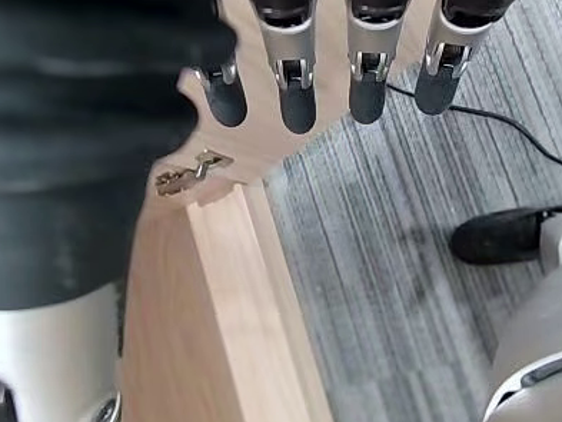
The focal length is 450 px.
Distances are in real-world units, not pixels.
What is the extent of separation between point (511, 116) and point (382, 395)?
0.413m

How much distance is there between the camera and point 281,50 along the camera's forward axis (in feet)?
0.491

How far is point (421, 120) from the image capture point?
0.628 m

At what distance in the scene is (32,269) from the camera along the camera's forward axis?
0.043m

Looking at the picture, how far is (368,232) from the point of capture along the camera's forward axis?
654 millimetres

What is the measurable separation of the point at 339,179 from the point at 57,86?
2.123 ft

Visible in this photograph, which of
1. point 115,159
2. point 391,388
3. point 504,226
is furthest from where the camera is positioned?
point 391,388

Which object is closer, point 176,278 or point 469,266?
point 469,266

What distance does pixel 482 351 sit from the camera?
578 mm

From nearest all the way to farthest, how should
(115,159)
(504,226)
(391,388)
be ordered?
(115,159)
(504,226)
(391,388)

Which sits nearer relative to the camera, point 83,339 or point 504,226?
point 83,339

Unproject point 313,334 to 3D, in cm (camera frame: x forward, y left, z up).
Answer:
(68.1, -5.1, -18.8)

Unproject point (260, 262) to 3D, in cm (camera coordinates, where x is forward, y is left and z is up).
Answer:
(64.1, 2.8, -7.5)

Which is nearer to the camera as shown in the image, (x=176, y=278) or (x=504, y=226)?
(x=504, y=226)

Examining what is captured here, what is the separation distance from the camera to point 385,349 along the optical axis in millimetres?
633

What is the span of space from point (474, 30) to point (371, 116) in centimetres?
7.2

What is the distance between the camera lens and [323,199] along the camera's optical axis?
686 millimetres

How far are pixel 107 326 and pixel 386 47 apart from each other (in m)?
0.138

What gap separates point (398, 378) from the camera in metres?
0.624

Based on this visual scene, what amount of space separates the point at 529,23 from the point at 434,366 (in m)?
0.458

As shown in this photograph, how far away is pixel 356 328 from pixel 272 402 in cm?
15.8

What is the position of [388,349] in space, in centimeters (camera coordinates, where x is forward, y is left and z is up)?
(63.1, -15.2, -19.7)

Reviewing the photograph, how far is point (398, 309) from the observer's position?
628 mm
